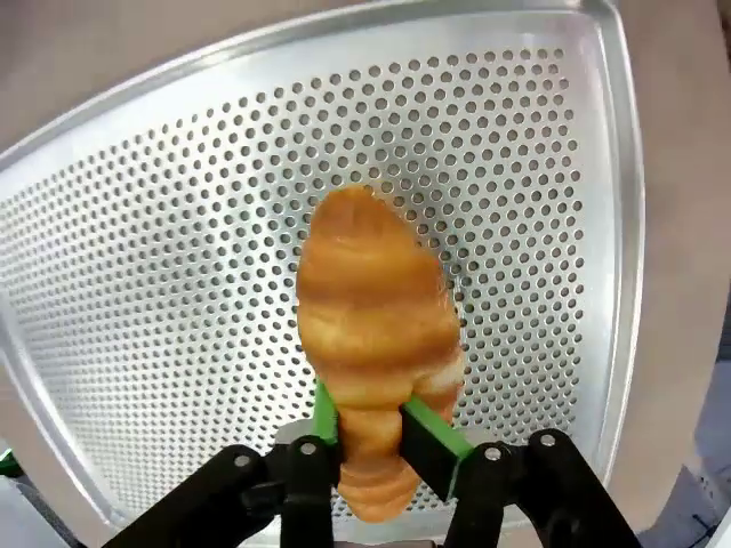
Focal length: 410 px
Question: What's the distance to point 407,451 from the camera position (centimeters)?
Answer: Point 407,451 sits about 12.1cm away.

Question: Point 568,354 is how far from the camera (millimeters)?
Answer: 200mm from the camera.

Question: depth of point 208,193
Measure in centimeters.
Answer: Point 208,193 sits about 18.0cm away.

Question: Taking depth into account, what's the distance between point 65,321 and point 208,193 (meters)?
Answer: It comes to 0.134m.

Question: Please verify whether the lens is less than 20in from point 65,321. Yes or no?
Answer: Yes

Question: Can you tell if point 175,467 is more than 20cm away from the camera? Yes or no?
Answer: Yes

